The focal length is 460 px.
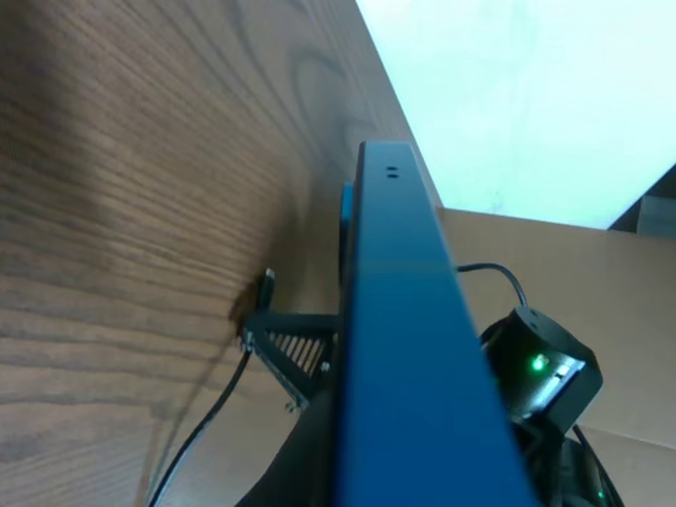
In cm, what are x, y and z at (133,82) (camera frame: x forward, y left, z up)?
(20.7, 9.0, 7.5)

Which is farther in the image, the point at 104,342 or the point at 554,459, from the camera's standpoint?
the point at 554,459

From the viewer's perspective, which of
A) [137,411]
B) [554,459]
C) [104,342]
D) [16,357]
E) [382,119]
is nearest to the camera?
[16,357]

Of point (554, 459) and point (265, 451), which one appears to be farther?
point (265, 451)

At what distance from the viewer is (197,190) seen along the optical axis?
0.260 meters

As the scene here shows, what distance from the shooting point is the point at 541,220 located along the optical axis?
0.972m

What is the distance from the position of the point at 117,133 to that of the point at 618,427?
3.237 ft

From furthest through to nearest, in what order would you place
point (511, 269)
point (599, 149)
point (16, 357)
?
point (511, 269) → point (599, 149) → point (16, 357)

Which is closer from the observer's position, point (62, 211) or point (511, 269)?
point (62, 211)

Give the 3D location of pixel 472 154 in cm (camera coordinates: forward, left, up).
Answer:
(70.6, -21.2, 15.6)

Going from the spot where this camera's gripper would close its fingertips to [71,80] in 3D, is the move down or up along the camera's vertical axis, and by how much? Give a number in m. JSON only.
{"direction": "up", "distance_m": 0.099}

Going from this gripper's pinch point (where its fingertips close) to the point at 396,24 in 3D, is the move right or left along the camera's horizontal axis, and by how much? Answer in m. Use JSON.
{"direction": "right", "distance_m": 0.050}

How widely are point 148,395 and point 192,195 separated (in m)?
0.110

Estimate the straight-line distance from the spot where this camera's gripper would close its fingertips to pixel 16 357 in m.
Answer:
0.153

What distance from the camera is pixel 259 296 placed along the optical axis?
1.117ft

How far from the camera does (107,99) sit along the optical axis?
0.644ft

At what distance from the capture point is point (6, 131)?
163 mm

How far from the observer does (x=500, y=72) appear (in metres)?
0.469

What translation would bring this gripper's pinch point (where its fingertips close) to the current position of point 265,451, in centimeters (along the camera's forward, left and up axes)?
(30.5, 6.8, -13.8)

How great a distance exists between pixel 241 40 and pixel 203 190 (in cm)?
9.1

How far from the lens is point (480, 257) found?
1012mm

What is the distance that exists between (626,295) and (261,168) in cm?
85.6

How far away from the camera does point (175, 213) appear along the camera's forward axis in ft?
0.809

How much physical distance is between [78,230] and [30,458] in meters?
0.095

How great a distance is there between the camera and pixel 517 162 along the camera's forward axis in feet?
2.300

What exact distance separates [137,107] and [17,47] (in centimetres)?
5.3

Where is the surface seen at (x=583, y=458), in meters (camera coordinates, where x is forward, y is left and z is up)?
(0.294, -0.165, -0.138)
